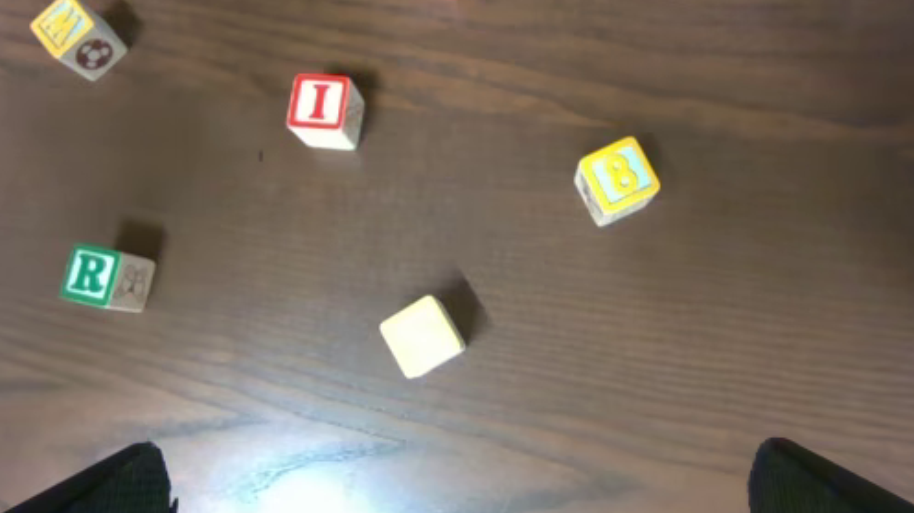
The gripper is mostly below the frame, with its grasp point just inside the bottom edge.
I need to move sideways to line up with the red-and-white block at (328, 107), and the move is 6.4 cm left.
Relative to where the jaws point in the wrist view, the red-and-white block at (328, 107) is 2.0 cm up.
Ignoring sideways offset, the cube at (422, 335) is ahead of the fingertips along the tool axis by 17.3 cm.
The lateral offset of the cube at (422, 335) from the gripper fingertips is 1.5 cm left.
From the viewpoint of this photo, the red-and-white block at (328, 107) is 30.6 cm away.
